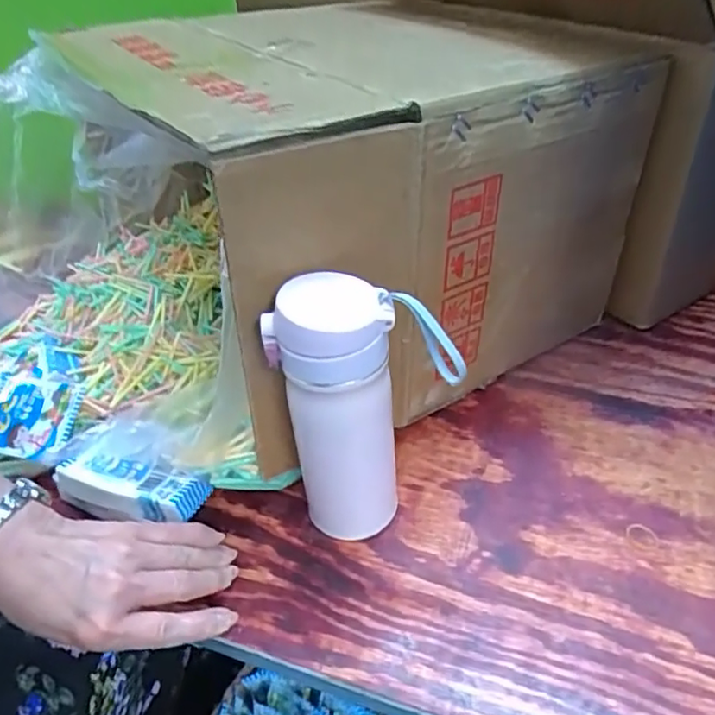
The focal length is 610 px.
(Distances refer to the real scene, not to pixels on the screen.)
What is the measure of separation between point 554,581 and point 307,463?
185 millimetres

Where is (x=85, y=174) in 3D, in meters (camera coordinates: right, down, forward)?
(-0.307, -0.207, 0.688)

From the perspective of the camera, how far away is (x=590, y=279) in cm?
54.3

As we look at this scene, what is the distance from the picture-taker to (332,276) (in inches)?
14.75

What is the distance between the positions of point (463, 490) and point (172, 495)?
218 mm

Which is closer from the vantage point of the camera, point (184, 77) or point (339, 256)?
point (339, 256)

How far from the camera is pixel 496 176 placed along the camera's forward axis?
0.411 m

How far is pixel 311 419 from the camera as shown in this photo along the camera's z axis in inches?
14.75

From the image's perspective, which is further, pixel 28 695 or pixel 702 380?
pixel 702 380

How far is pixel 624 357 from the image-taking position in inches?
22.90

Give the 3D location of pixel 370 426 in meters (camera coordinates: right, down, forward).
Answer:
(0.008, 0.043, 0.384)

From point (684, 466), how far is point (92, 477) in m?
0.449

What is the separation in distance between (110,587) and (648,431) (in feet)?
1.374

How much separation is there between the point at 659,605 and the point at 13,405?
514 millimetres

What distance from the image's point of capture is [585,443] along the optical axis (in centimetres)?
50.3

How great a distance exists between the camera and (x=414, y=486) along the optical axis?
0.482m

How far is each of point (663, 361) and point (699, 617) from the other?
0.257m

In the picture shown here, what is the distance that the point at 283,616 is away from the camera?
15.98 inches

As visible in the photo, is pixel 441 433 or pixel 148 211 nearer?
pixel 441 433

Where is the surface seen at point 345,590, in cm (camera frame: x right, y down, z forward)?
(-0.8, 15.9, 41.7)

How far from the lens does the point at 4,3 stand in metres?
1.007

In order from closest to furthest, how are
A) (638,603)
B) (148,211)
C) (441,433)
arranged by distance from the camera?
(638,603) < (441,433) < (148,211)

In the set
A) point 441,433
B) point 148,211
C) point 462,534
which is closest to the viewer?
point 462,534
